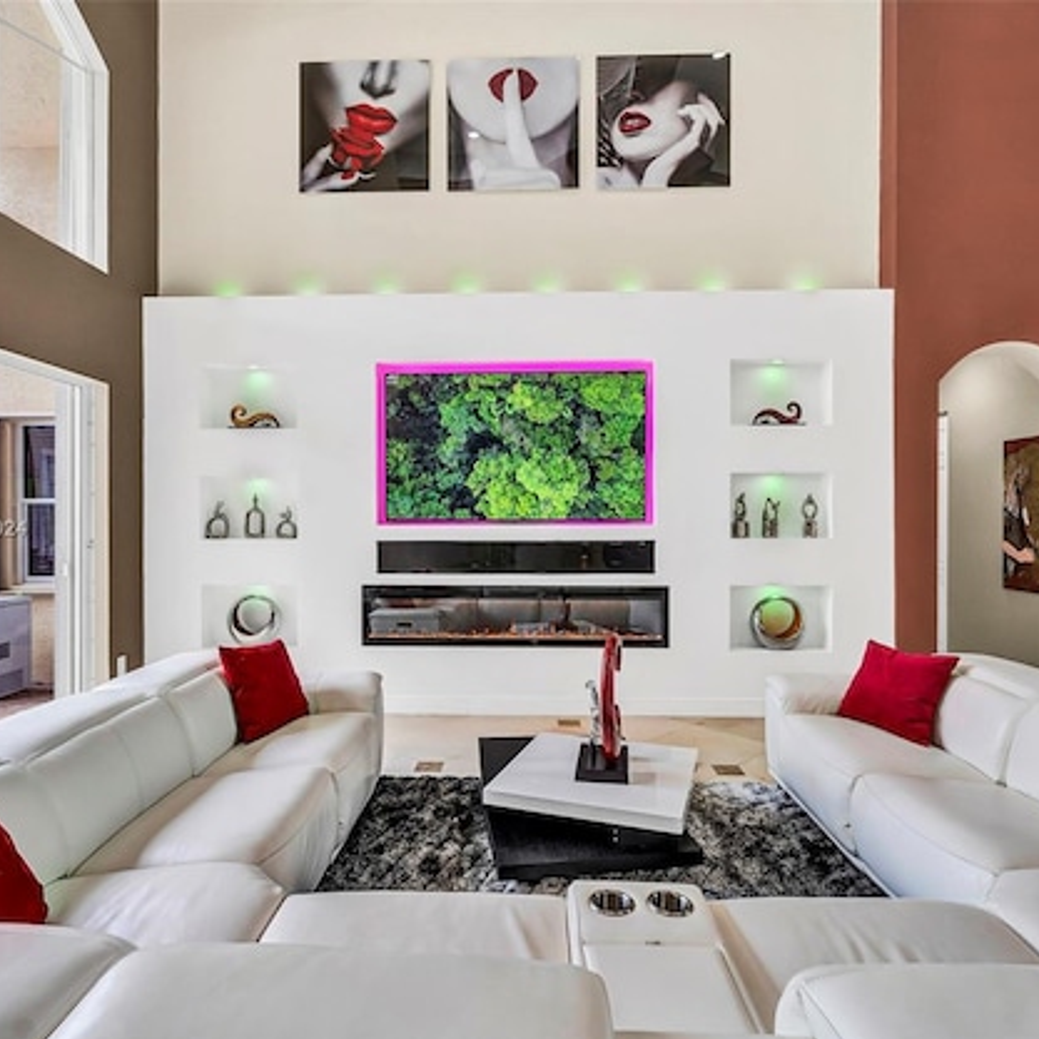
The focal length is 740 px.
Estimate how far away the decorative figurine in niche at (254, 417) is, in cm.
512.5
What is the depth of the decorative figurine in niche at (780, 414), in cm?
501.6
